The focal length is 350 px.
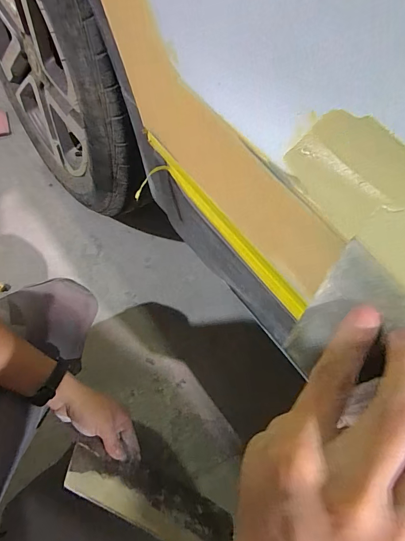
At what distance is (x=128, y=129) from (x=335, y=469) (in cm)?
46.9

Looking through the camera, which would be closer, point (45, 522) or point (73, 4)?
point (73, 4)

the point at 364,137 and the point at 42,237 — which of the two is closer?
the point at 364,137

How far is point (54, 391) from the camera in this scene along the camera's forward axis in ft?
1.440

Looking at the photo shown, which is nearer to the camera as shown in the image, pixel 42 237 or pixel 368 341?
pixel 368 341

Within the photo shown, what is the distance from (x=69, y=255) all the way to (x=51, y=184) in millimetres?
216

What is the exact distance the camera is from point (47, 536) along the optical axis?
2.004 ft

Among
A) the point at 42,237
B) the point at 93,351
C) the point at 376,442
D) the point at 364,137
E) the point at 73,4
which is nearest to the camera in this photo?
the point at 376,442

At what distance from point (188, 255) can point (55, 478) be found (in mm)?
542

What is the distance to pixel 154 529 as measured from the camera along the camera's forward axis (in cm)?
46.7

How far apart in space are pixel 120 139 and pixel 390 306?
0.432 m

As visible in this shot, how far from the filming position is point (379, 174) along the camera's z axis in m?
0.203

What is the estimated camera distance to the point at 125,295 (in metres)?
0.811

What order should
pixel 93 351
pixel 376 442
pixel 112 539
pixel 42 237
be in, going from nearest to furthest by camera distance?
1. pixel 376 442
2. pixel 112 539
3. pixel 93 351
4. pixel 42 237

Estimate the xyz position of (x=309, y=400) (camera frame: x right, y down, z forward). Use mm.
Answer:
(51, 64, 185)

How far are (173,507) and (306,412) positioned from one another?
0.439 meters

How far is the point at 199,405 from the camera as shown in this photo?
738mm

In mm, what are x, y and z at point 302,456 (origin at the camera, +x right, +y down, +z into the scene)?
(43, 84, 169)

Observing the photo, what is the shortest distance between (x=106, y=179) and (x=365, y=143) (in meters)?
0.475

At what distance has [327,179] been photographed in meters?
0.218

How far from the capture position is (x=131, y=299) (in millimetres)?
811

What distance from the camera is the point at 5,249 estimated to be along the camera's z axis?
0.799 meters

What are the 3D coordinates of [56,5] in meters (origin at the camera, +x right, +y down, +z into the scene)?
(-0.180, -0.322, 0.401)
